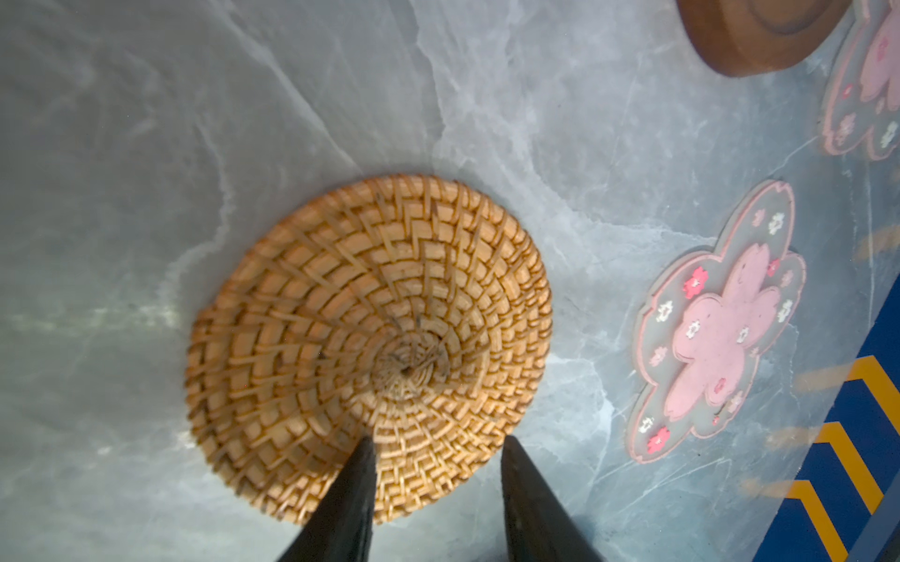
pos of the wooden disc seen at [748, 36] relative to cam, x right, y down, z forward, in millimeters 104, -76, 106
